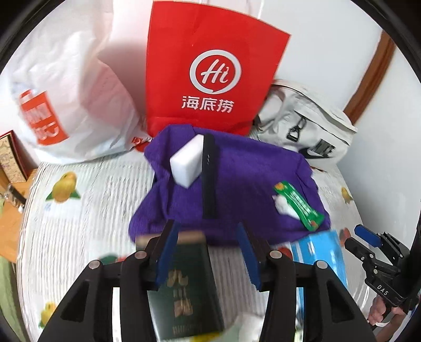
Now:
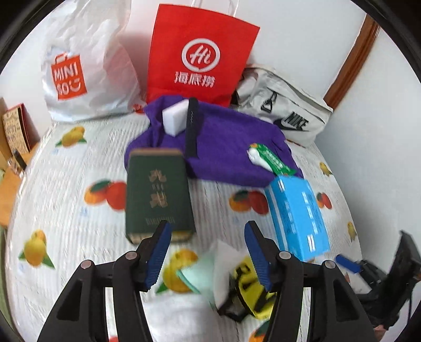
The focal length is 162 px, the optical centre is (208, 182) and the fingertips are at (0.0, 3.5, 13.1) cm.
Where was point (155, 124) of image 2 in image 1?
[162, 175]
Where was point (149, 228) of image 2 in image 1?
[175, 336]
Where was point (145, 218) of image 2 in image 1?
[172, 327]
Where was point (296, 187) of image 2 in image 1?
[325, 245]
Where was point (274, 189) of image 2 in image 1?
[302, 249]
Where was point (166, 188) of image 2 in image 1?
[189, 292]
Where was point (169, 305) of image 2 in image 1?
out of view
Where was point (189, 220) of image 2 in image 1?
[215, 321]
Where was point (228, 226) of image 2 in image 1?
[253, 295]
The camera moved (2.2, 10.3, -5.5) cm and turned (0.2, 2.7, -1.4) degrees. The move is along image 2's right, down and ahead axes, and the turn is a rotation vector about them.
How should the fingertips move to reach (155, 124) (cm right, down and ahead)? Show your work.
Match in image 1: (162, 175)
Lens distortion: too large to triangulate
Estimated depth: about 28.8 cm
Right of the camera: about -10.2 cm
Down from the camera: about -11.4 cm
Offset = (right, down, depth) - fingertips = (-10.2, -11.4, 28.8) - (0.0, 3.5, 13.1) = (-10.2, -14.9, 15.7) cm
If I closed now, would that point be between the fingertips? no
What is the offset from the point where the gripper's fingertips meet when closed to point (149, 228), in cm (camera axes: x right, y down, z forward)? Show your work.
Match in image 1: (175, 336)
Lens distortion: too large to triangulate
Estimated depth: about 15.7 cm
Right of the camera: about -6.2 cm
Down from the camera: about 4.8 cm
Offset = (right, down, depth) - fingertips = (-6.2, 4.8, 15.7) - (0.0, 3.5, 13.1) = (-6.2, 1.3, 2.6) cm
If I closed now, would that point be between the fingertips? no
